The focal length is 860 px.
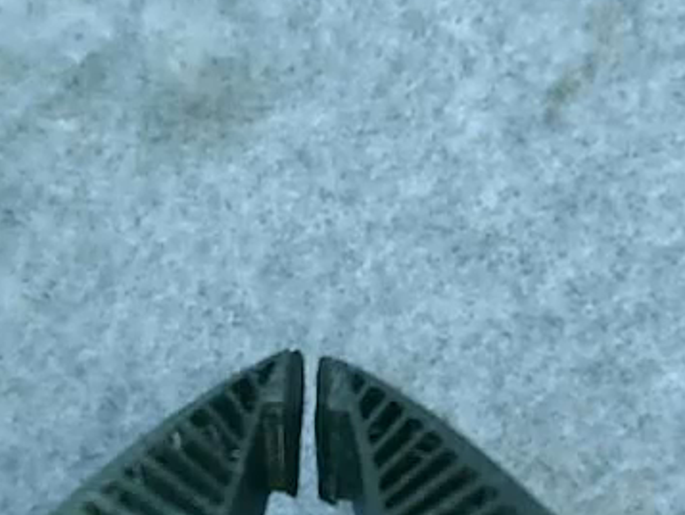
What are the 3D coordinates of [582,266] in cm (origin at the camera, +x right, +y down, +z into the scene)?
(3.8, 0.1, 13.7)

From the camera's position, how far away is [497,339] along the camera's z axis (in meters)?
0.137

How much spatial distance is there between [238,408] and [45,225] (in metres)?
0.054

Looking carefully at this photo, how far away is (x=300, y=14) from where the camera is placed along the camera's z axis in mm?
144

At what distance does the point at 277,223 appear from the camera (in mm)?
141

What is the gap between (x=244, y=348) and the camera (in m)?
0.139

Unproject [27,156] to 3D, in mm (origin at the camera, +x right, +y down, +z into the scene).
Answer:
(-52, -17, 145)

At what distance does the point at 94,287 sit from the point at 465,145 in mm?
64

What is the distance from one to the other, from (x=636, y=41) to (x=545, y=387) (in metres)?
0.058

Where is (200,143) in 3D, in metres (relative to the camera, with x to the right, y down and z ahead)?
(-0.023, -0.019, 0.143)

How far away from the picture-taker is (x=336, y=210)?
140 mm

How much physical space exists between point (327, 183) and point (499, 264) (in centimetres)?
3.1

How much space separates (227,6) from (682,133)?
0.255ft

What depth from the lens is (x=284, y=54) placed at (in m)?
0.144

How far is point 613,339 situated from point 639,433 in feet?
0.048

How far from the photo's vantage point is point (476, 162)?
14.0 cm

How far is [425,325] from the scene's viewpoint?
5.42 inches

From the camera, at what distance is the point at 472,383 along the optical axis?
0.447 ft
